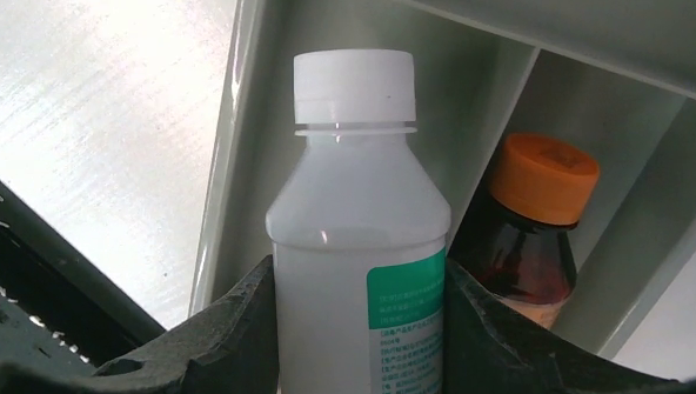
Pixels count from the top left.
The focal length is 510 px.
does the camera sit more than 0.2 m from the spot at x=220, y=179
no
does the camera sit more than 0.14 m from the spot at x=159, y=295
yes
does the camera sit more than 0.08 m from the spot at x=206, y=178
yes
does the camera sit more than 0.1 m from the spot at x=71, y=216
yes
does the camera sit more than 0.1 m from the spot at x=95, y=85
yes
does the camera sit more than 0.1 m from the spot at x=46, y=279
yes
